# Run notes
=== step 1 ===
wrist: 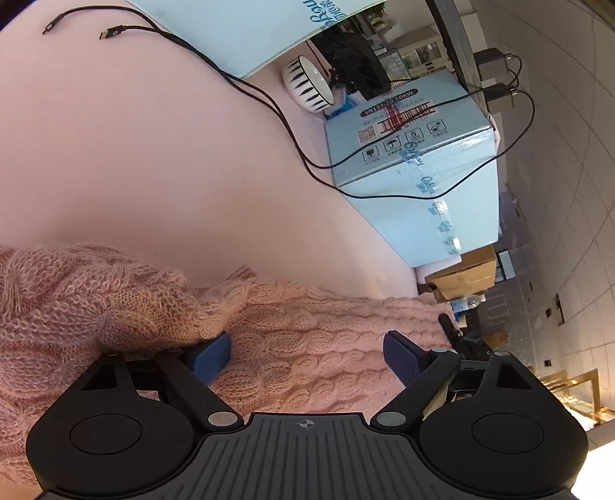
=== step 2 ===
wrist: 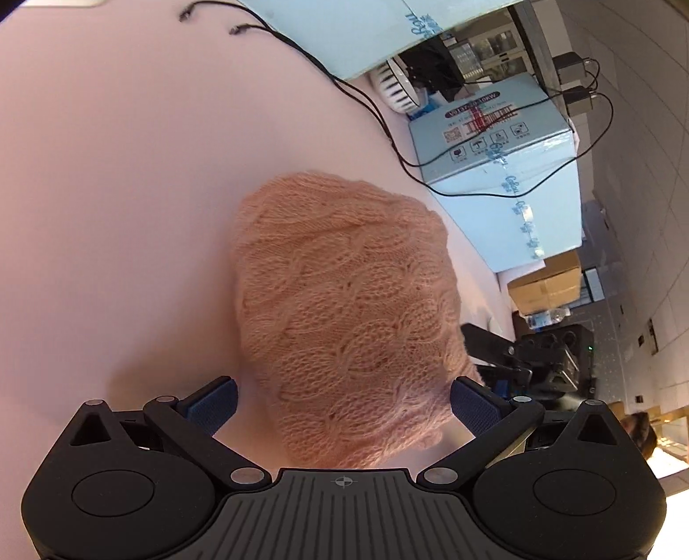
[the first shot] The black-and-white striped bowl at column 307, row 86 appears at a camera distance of 386 mm.
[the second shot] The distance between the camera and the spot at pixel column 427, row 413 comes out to 138 mm.
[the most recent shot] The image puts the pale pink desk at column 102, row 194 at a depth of 118 mm.
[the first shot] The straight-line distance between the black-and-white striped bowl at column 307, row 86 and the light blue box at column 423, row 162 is 213 mm.
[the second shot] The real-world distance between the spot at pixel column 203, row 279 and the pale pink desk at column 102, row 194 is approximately 68 mm.
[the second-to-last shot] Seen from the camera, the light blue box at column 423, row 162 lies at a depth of 392 mm.
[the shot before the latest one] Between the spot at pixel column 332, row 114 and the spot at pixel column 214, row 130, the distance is 370 mm.
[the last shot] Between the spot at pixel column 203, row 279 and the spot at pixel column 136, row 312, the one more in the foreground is the spot at pixel column 136, row 312.
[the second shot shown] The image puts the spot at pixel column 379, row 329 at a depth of 139 mm.
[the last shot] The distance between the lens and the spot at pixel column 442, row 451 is 310 mm.
